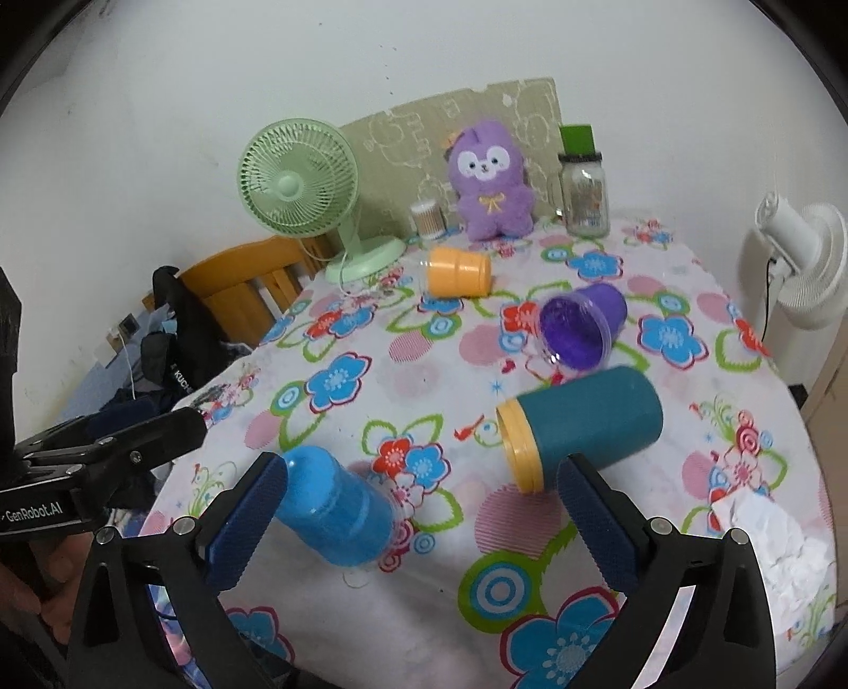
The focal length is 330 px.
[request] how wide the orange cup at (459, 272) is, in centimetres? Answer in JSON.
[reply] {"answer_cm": 8.0}
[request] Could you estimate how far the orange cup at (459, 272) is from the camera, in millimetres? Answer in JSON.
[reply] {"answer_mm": 380}
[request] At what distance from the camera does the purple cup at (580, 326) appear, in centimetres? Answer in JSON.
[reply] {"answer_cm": 29.4}
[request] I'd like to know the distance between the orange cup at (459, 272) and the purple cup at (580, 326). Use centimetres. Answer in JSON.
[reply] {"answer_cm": 15.8}
